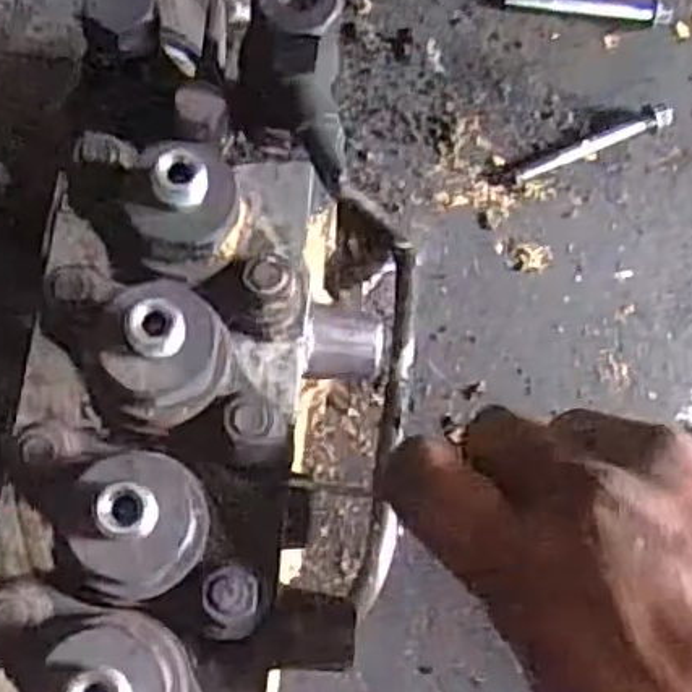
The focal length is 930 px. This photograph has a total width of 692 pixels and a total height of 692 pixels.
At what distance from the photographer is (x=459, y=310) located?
0.504 metres

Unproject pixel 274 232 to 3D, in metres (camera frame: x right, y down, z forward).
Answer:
(-0.021, -0.034, 0.280)

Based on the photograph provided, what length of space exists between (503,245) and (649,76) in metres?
0.127

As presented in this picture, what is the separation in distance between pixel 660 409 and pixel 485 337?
0.332ft

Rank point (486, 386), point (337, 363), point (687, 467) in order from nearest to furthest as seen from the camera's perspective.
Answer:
point (687, 467) < point (337, 363) < point (486, 386)

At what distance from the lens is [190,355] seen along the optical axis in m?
0.230

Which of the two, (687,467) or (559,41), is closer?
(687,467)

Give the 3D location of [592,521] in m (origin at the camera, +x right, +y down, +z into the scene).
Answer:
(0.055, 0.039, 0.208)

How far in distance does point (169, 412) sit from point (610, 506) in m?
0.111

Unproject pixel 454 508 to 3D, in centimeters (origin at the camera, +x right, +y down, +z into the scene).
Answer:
(2.7, 4.0, 22.8)

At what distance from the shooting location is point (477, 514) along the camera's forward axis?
0.225 meters

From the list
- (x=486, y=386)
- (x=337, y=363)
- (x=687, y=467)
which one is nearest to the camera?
(x=687, y=467)

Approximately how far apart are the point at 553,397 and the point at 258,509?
28.2 centimetres

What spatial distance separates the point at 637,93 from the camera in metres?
0.525

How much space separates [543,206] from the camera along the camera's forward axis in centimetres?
51.3

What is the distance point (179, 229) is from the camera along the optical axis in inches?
9.59

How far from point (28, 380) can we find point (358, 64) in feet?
1.054

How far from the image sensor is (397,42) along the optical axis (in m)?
0.520

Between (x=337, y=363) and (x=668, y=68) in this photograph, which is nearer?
(x=337, y=363)

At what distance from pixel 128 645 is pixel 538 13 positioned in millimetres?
434

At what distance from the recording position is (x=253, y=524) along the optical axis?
9.82 inches

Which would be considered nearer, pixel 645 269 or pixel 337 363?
pixel 337 363

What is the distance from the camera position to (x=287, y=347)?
0.887 feet
